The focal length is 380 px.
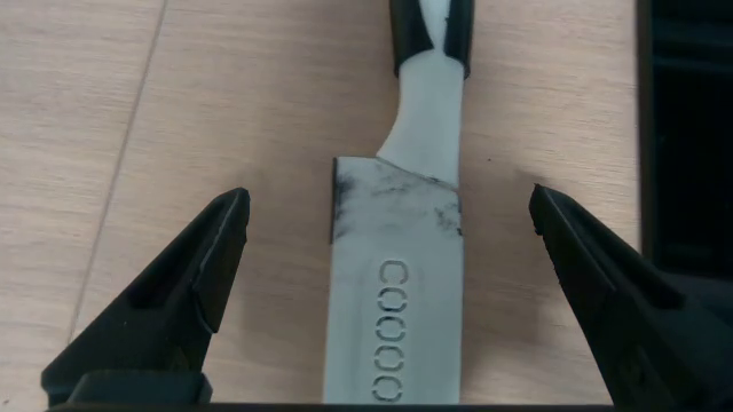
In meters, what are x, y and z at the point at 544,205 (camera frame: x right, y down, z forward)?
(0.059, 0.000, 0.123)

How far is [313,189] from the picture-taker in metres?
0.158

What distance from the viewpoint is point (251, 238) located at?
0.504 feet

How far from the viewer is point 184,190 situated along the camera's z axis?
0.160 m

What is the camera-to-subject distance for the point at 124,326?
2.94 inches

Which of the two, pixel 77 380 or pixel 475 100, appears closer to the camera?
pixel 77 380

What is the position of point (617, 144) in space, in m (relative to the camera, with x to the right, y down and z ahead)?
(0.106, -0.026, 0.156)

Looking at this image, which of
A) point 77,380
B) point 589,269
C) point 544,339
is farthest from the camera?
point 544,339

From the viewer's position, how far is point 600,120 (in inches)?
6.29

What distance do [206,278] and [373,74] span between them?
11.9 centimetres

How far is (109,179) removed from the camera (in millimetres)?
162

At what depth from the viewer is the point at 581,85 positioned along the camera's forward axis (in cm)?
16.5

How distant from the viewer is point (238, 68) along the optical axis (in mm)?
174

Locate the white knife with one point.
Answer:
[394, 280]

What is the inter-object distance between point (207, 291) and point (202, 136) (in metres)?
0.095

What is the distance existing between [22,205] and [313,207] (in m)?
0.126

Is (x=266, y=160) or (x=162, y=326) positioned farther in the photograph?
(x=266, y=160)
